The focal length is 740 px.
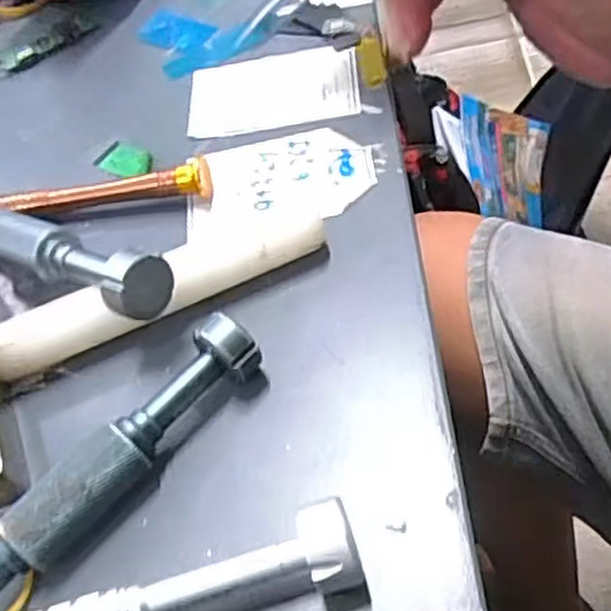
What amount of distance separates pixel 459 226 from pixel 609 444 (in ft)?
0.602

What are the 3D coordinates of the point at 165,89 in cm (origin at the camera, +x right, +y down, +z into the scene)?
(-5.2, -8.0, 28.0)

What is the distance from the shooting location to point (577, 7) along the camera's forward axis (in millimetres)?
230

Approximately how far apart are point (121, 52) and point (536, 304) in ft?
0.914

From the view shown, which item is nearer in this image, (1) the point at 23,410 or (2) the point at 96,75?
(1) the point at 23,410

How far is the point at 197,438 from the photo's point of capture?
0.607 ft

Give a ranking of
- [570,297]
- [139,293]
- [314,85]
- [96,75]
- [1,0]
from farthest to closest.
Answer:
[570,297] > [1,0] > [96,75] > [314,85] > [139,293]

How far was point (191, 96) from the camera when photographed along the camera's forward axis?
0.274 m

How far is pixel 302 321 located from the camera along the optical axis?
0.203 meters

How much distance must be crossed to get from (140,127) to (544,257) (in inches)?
11.46

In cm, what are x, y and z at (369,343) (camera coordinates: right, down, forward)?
(1.7, 1.0, 19.4)

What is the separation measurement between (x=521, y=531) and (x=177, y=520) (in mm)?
642

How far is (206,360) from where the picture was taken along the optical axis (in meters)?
0.184

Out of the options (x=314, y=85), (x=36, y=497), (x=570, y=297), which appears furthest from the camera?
(x=570, y=297)

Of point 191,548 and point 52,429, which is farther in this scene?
point 52,429

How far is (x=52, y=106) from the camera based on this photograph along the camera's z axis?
287 millimetres

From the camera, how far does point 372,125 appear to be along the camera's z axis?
0.806ft

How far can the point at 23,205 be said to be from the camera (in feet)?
0.794

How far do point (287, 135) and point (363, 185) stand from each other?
0.123ft

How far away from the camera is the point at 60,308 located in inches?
7.98

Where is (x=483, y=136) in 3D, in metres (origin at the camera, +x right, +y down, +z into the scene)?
(0.216, -0.204, 0.914)

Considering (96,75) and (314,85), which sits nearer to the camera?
(314,85)

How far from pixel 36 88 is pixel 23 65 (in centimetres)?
1.7
